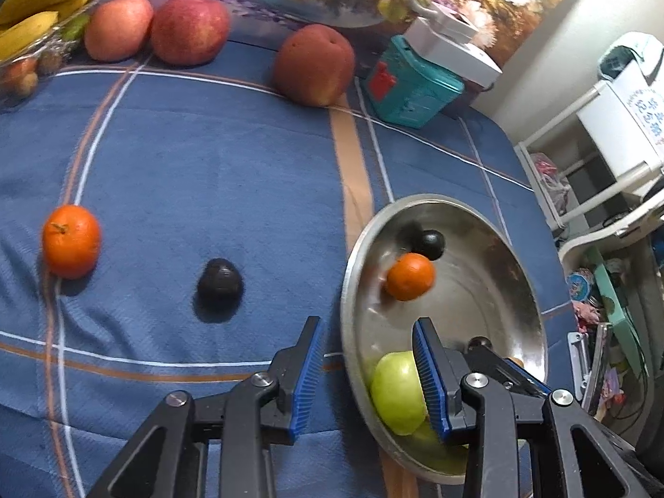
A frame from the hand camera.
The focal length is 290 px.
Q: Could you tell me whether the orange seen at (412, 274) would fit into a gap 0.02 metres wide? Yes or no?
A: No.
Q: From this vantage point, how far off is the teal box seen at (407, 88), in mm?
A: Approximately 272 millimetres.
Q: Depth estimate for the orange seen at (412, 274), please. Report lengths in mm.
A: The camera is 192 millimetres from the orange seen at (412, 274).
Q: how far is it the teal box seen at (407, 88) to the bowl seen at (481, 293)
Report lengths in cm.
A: Approximately 22.5 centimetres.
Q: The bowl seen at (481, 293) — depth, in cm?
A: 27.8 centimetres from the camera.
